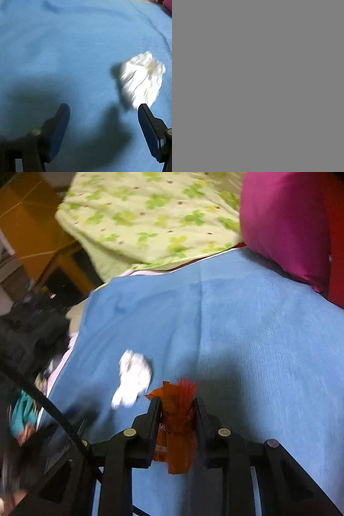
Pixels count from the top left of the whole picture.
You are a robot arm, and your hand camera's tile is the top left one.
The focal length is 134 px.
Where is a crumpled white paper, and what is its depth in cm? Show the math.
Pixel: (141, 79)
Endpoints: (122, 63), (157, 94)
Apparent size = sqrt((157 - 122)**2 + (94 - 63)**2) = 47 px
True size ~ 6.0 cm
Distance = focal length * true size / apparent size = 134 * 6.0 / 47 = 17.1 cm
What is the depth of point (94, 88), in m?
0.17
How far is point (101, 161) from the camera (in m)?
0.11
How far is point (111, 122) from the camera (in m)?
0.14
